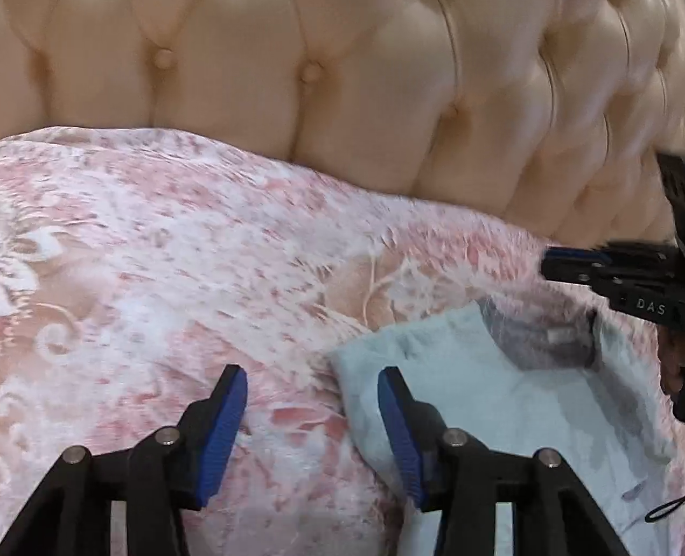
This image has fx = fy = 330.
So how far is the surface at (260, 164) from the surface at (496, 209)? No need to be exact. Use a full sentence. The real-world distance between the surface at (260, 164) and the surface at (496, 209) is approximately 0.33 m.
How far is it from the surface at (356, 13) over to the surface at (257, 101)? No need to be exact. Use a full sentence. From the surface at (356, 13) to the surface at (257, 101) it is 0.14 m.
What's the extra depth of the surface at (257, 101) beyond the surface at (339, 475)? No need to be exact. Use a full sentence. Along the optical axis, the surface at (257, 101) lies beyond the surface at (339, 475) by 0.18 m.
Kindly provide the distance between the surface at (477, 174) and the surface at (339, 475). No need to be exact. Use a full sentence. The distance separating the surface at (477, 174) and the surface at (339, 475) is roughly 0.38 m.
